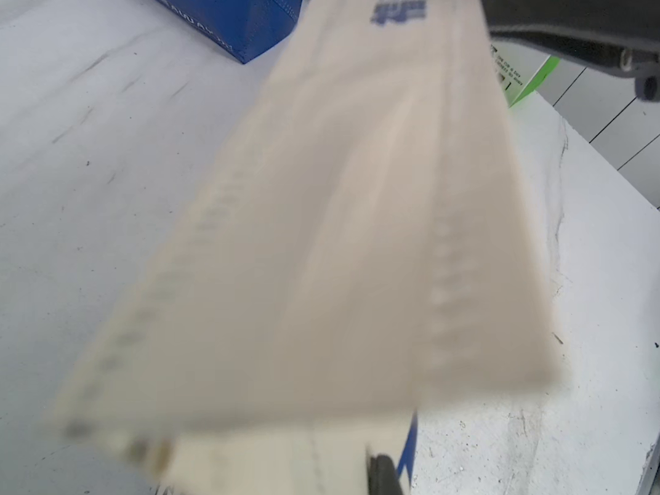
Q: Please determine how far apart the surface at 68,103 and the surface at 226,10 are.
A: About 6.4 in, straight-line.
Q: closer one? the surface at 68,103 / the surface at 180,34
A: Should be the surface at 68,103.
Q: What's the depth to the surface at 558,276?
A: It's about 17.0 in away.
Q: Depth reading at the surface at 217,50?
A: About 17.0 in from the camera.
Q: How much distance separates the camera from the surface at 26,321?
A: Roughly 10.3 in from the viewpoint.
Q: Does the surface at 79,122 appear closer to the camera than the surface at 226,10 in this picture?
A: yes
